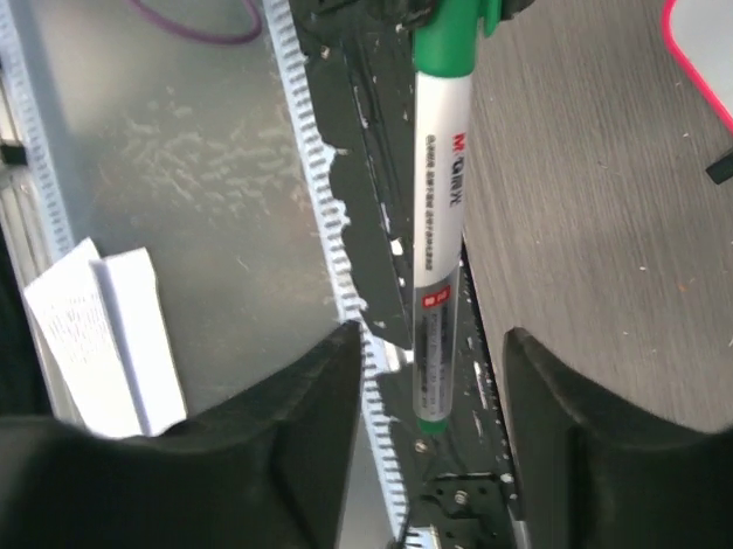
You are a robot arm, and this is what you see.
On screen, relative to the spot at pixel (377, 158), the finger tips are lower.
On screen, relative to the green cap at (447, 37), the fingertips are lower.
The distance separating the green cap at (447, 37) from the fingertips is 89 mm.
